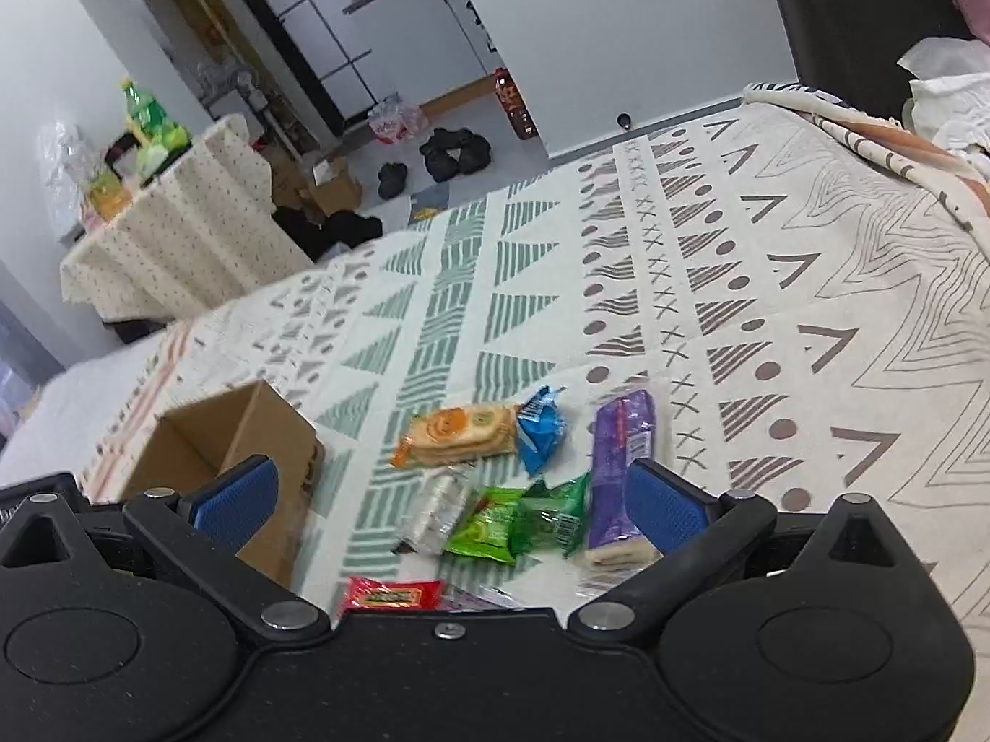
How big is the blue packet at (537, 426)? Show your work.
Real size ≈ 4.6 cm
Endpoints: (519, 455), (557, 398)
Size in the image = √((557 − 519)² + (455 − 398)²) = 69 px
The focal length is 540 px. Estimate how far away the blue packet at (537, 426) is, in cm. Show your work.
Distance = focal length × real size / size in the image = 540 × 4.6 / 69 = 36.0 cm
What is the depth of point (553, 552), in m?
0.29
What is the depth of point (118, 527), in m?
0.08
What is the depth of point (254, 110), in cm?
293.5
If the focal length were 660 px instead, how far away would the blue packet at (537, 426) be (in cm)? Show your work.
Distance = focal length × real size / size in the image = 660 × 4.6 / 69 = 44.0 cm
